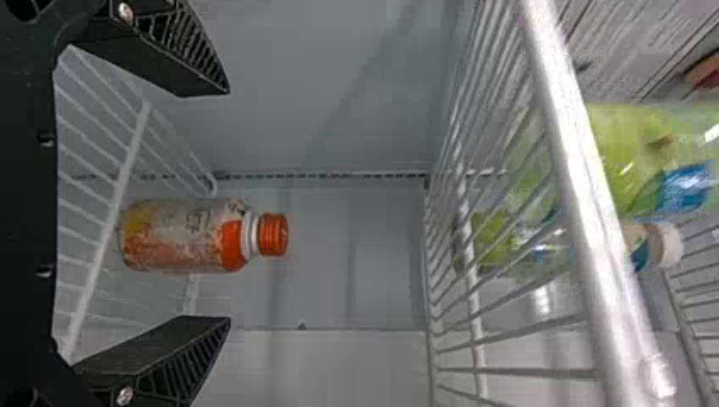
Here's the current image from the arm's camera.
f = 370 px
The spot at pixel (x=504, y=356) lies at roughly 404 millimetres from the camera.
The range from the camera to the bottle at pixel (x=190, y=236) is 288 millimetres.
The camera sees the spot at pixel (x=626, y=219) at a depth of 160 millimetres.
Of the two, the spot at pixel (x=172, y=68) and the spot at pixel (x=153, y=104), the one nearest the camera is the spot at pixel (x=172, y=68).
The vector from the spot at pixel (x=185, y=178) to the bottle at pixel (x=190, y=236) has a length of 196 millimetres.
